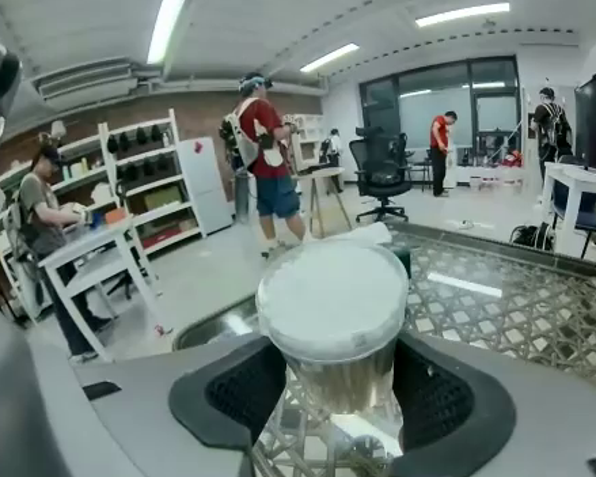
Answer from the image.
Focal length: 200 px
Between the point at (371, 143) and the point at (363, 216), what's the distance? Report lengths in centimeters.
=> Somewhere around 93.9 centimeters.
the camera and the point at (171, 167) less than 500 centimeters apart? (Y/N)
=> Y
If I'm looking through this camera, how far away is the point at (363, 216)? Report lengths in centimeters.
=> Somewhere near 256.8 centimeters.
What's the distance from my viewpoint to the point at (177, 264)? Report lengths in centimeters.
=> The point at (177, 264) sits about 249.6 centimeters away.
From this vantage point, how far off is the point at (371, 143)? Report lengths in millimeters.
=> Roughly 2207 millimeters from the viewpoint.
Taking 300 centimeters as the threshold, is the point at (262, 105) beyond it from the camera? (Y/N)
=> N
